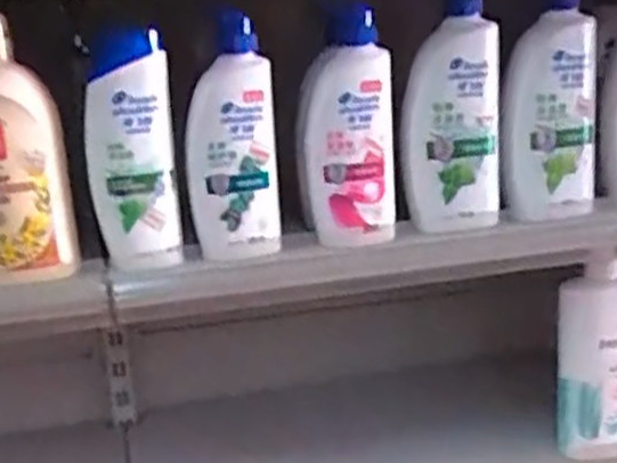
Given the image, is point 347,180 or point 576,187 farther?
point 576,187

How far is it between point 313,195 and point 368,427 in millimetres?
527

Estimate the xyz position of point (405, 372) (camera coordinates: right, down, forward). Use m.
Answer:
(0.140, 0.204, 1.255)

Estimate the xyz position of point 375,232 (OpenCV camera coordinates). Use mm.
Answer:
(64, 1, 831)

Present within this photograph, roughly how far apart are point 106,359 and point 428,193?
0.490 meters

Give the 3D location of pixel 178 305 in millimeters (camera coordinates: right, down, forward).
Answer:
(-122, 69, 809)

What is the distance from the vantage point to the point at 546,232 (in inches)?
35.67

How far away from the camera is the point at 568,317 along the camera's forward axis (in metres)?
0.980

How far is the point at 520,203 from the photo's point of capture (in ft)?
2.892

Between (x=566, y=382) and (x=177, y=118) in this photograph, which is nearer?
(x=177, y=118)

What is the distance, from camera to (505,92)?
85.7 cm

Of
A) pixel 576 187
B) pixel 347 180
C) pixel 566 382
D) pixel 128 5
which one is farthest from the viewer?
pixel 566 382

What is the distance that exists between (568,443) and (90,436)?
0.586 metres

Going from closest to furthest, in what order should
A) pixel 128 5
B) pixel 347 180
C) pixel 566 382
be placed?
pixel 128 5
pixel 347 180
pixel 566 382

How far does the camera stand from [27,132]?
2.326 feet

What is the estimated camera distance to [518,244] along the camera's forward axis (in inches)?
34.88

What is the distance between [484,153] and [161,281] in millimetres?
332

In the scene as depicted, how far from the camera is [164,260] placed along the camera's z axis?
0.797 metres

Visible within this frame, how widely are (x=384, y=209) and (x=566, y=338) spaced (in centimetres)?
31.1

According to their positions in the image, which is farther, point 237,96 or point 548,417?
point 548,417

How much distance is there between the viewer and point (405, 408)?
121.1 centimetres

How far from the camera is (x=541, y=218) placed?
35.67 inches

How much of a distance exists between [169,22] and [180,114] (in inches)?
3.07
